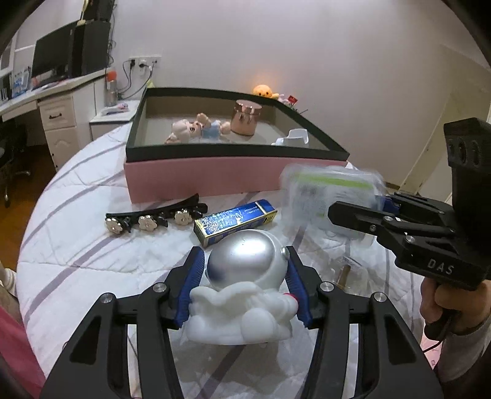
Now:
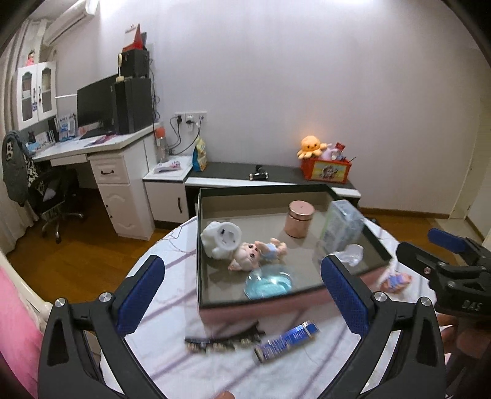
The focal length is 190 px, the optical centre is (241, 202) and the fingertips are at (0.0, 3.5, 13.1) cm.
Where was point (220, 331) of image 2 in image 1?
[151, 207]
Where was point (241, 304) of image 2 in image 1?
[176, 151]
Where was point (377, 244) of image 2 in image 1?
[322, 136]
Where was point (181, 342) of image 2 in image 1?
[101, 223]
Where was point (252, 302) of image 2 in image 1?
[188, 149]
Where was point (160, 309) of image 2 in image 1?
[84, 190]
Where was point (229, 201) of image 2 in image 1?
[173, 103]
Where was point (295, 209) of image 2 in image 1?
[242, 104]
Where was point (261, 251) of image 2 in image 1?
[202, 126]
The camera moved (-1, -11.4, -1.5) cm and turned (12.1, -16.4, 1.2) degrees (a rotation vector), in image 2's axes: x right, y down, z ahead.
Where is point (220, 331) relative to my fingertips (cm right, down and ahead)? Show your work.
In image 1: (151, 207)
Lens distortion: too large to triangulate
Depth ≈ 19.1 cm
Right of the camera ≈ -2.5 cm
Down from the camera ≈ 15.8 cm
Offset = (right, down, depth) - fingertips = (-2.5, 15.8, 19.1) - (0.0, 3.5, 13.1) = (-2.5, 12.3, 6.0) cm
Between the fingers? no
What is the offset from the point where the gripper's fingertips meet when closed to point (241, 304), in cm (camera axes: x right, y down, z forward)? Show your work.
In image 1: (176, 151)
Lens distortion: too large to triangulate
Depth ≈ 17.7 cm
Right of the camera ≈ 0.1 cm
Down from the camera ≈ 10.7 cm
Offset = (right, down, depth) - fingertips = (0.1, 10.7, 17.7) - (0.0, 3.5, 13.1) = (0.1, 7.2, 4.6) cm
Between the fingers? no
